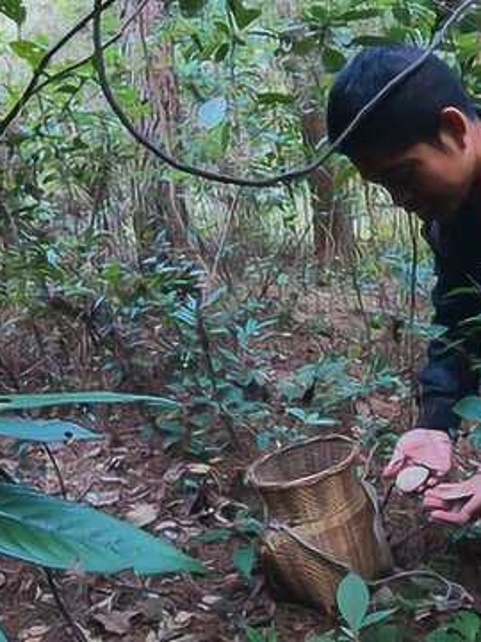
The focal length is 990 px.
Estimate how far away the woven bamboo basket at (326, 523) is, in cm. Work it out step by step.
Opposite edges: (291, 443), (333, 613)
True span ≈ 30.2 cm
Span in pixels = √((333 − 291)² + (613 − 443)²) = 175 px
Depth = focal length × true span ÷ span in pixels = 990 × 30.2 ÷ 175 = 170.8 cm
